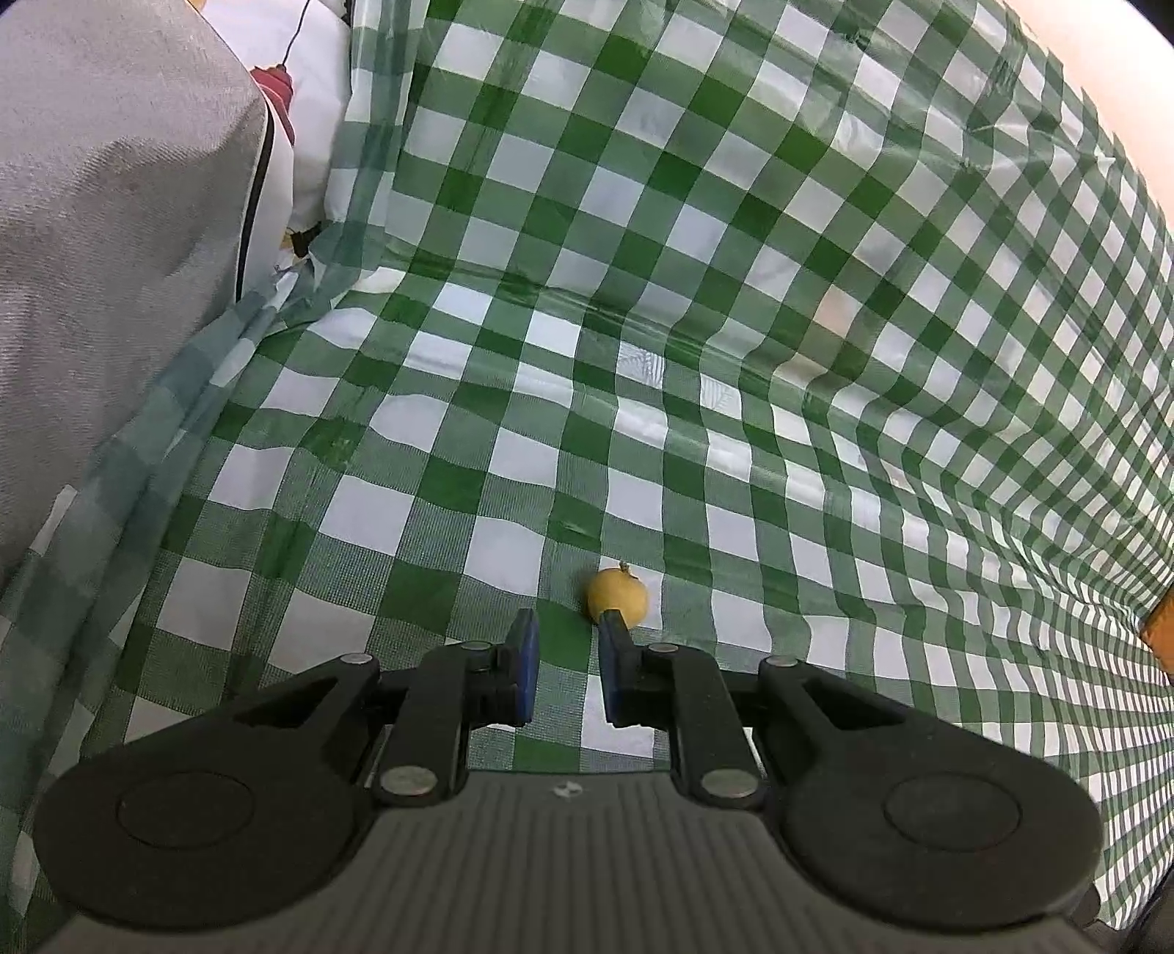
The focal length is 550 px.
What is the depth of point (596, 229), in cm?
32.2
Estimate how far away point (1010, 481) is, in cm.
44.2
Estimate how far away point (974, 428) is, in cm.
40.6
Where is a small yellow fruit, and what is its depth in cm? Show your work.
Pixel: (617, 594)
Edge pixels: (596, 576), (637, 624)
Apparent size = sqrt((637 - 596)^2 + (624 - 576)^2) = 63 px
Actual size: about 2.7 cm
Depth = focal length * actual size / apparent size = 550 * 2.7 / 63 = 23.6 cm
